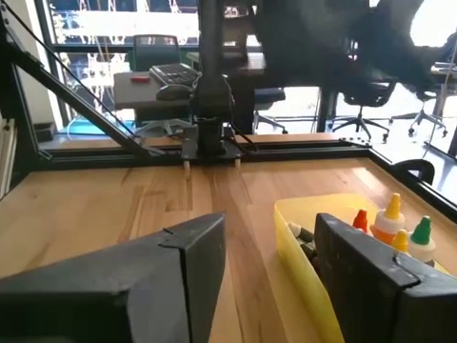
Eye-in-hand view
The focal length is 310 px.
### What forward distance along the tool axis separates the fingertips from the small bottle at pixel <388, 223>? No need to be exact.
Still 178mm.

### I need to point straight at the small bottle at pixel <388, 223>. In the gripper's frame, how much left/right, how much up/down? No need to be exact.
Go 134mm to the right and 102mm down.

